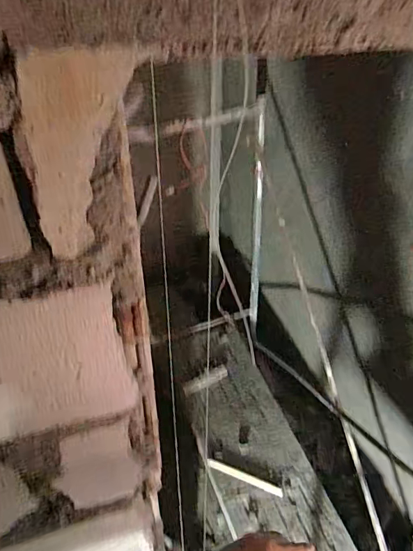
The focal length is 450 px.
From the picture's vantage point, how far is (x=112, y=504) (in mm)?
656

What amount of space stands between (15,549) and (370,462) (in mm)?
1684

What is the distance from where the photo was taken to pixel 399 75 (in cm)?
149.5

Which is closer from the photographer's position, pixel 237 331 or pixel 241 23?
pixel 241 23

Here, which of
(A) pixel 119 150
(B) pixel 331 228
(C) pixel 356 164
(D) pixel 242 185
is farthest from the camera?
(D) pixel 242 185

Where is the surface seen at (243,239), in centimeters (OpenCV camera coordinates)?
(24.0, -22.7, 291.7)

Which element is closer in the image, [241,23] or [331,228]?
[241,23]

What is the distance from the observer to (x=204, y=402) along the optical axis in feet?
6.785

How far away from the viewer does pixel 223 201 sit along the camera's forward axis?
293.8cm

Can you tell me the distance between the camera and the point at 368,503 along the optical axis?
1495 millimetres

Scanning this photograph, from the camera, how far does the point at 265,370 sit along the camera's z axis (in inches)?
91.81

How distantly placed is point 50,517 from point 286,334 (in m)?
2.001

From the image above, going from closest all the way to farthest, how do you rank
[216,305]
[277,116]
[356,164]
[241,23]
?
1. [241,23]
2. [356,164]
3. [277,116]
4. [216,305]

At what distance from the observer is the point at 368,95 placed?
1.642 m

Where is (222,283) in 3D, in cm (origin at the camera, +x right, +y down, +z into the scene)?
(8.6, 4.8, 240.5)

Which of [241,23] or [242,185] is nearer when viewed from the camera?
[241,23]

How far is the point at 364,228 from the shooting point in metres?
1.771

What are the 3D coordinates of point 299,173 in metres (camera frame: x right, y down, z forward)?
(0.435, -0.474, 2.120)

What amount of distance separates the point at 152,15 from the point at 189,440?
214.7cm

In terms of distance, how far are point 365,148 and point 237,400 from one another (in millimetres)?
1209

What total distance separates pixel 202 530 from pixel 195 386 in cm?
69.4

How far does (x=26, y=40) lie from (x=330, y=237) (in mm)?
1837

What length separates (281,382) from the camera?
7.526 feet
